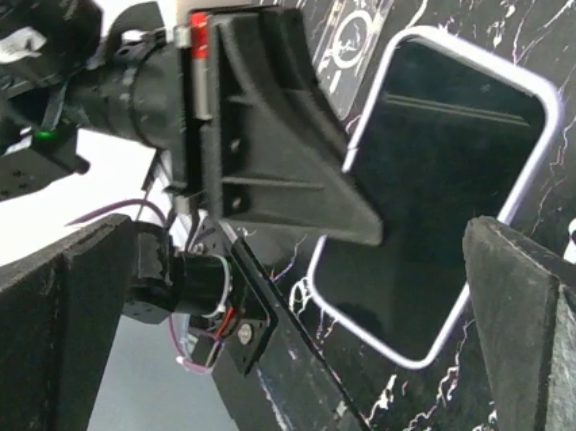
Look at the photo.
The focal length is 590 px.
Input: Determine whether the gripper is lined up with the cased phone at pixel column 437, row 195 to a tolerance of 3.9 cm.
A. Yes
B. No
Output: B.
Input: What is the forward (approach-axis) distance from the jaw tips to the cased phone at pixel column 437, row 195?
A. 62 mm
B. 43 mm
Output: A.
